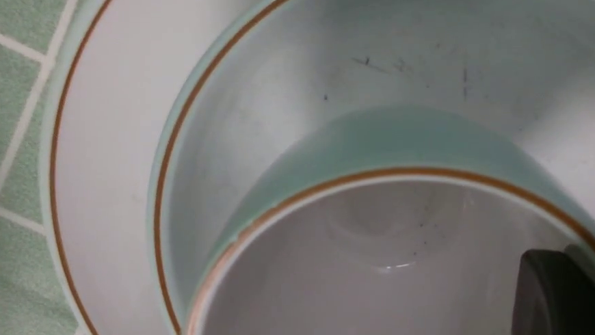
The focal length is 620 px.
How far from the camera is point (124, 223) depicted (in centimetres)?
17.6

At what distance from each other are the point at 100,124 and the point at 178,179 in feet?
0.081

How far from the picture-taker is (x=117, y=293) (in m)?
0.178

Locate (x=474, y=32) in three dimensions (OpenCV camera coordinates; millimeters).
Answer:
(46, -35, 158)

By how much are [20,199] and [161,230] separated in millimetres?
49

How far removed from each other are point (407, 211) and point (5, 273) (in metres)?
0.125

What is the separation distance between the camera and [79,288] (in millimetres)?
176

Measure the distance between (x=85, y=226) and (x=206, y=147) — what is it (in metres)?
0.039

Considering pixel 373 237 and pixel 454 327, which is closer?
pixel 454 327

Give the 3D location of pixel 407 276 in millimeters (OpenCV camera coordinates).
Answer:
(28, 28, 156)

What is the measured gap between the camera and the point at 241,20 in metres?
0.160

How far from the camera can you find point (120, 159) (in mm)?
171

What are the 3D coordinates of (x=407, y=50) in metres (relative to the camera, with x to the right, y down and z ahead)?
(0.029, -0.031, 0.163)

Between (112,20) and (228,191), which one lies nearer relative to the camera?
(112,20)

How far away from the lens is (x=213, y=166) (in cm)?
17.4

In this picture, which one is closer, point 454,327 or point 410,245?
point 454,327

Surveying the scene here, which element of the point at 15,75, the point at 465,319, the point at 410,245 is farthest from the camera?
the point at 15,75

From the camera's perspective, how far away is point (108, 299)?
0.178 m

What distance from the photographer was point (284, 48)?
0.538ft

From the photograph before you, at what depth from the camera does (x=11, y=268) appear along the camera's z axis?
197 mm

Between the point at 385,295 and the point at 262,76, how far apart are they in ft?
0.215

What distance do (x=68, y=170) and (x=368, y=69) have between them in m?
0.084

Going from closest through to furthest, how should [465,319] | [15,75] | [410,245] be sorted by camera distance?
[465,319], [410,245], [15,75]
